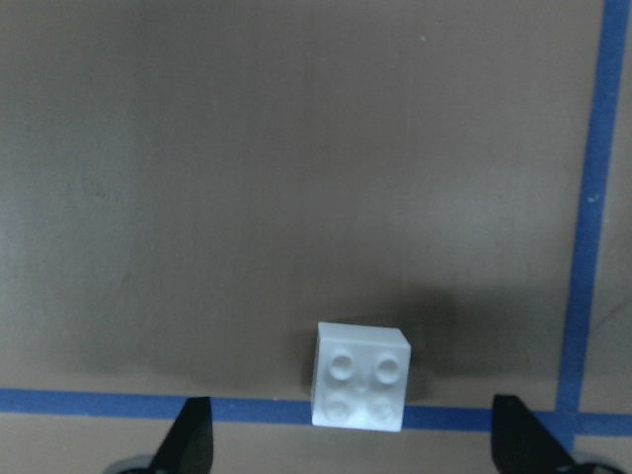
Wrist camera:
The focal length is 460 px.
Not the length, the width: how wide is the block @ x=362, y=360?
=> 1.2 in.
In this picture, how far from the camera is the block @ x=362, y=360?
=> 6.1 in.
